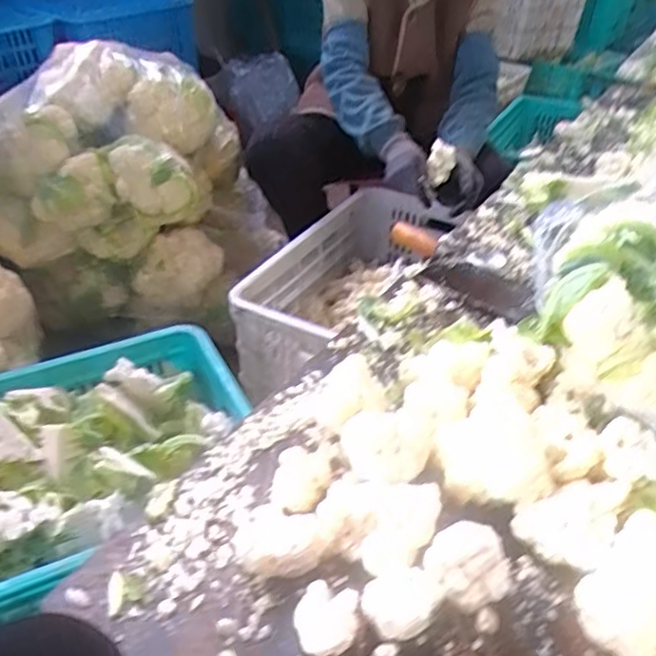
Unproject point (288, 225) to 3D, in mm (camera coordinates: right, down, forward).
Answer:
(-98, -254, 1618)

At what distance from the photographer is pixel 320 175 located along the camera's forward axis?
1.498m

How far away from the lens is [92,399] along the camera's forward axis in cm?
92.4

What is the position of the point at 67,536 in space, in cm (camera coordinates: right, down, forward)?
(-29.2, 23.4, 73.0)

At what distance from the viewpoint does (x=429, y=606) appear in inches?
19.23

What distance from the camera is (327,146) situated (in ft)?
4.546

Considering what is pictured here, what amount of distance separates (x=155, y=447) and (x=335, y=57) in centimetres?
79.0

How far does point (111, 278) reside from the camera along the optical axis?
4.424 ft

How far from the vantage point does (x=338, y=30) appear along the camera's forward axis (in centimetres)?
119.1

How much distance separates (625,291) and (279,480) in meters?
0.367

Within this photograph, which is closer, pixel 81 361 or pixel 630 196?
pixel 630 196

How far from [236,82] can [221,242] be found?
859mm

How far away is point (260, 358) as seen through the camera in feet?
3.599

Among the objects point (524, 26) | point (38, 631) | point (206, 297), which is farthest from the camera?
point (524, 26)

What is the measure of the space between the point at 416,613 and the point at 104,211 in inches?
37.75

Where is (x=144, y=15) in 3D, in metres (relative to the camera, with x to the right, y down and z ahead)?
(-0.558, -0.947, 1.973)

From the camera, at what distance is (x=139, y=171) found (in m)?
1.081

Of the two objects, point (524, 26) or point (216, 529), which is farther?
point (524, 26)

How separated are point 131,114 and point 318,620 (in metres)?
1.040

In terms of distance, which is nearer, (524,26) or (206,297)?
(206,297)

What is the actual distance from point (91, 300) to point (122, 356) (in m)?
0.480

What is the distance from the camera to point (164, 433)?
0.934 metres

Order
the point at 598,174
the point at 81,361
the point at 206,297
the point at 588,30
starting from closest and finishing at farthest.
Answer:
1. the point at 81,361
2. the point at 598,174
3. the point at 206,297
4. the point at 588,30
